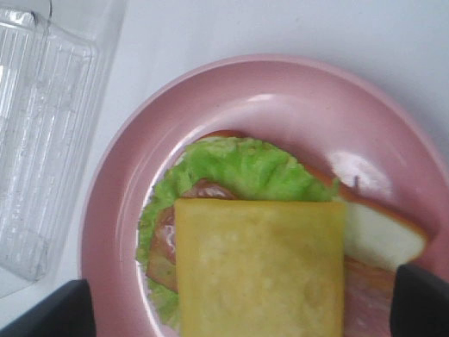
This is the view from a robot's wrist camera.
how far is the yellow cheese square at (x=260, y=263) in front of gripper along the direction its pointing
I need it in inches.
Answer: 3.1
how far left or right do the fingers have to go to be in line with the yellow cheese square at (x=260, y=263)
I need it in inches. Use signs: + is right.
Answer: +0.5
